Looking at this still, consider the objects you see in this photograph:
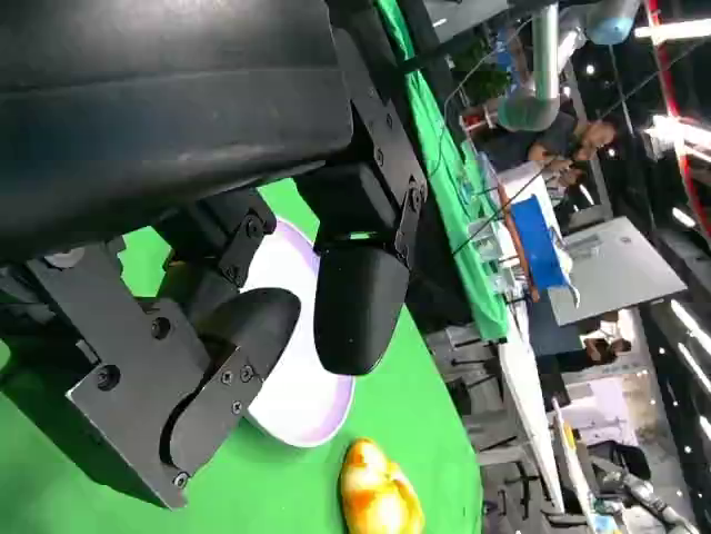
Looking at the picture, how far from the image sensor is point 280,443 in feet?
1.089

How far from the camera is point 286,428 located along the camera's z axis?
1.082 feet

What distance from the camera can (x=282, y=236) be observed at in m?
0.414

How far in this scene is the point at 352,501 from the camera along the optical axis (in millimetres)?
355

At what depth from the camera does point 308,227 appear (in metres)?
0.491

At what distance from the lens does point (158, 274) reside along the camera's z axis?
0.278 meters

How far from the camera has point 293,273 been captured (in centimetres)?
41.4

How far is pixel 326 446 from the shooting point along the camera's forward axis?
0.382 meters

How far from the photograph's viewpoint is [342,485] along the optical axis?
36.8cm
